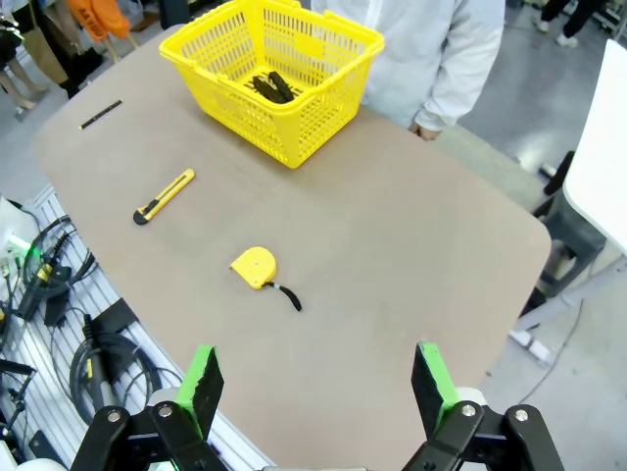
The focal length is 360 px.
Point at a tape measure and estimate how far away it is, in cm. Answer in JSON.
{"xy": [253, 268], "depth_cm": 53.3}
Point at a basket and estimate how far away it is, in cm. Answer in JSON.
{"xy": [275, 69], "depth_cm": 74.6}
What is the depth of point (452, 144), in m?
1.81
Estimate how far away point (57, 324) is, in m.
0.66
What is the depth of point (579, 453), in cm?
108.5
